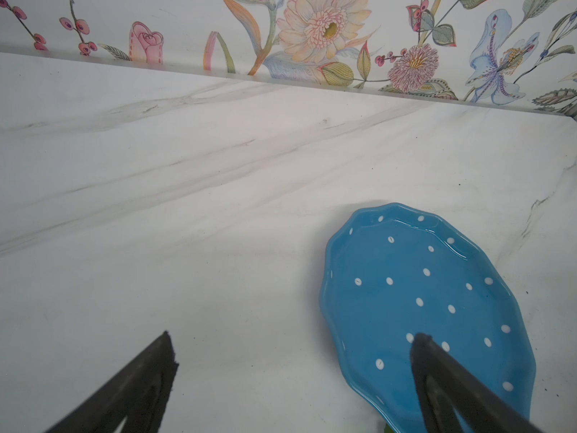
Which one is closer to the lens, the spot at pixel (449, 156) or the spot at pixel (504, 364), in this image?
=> The spot at pixel (504, 364).
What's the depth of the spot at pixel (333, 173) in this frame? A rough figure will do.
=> 31 centimeters.
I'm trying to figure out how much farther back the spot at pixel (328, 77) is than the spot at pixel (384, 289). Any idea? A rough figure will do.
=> 20 centimeters.
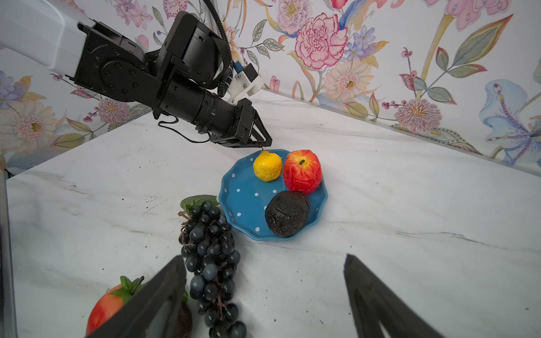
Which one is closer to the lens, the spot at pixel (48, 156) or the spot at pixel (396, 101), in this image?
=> The spot at pixel (396, 101).
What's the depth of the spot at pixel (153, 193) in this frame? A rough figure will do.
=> 40 centimeters.
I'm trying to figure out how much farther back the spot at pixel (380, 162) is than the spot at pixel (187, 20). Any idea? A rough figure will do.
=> 19 centimeters.
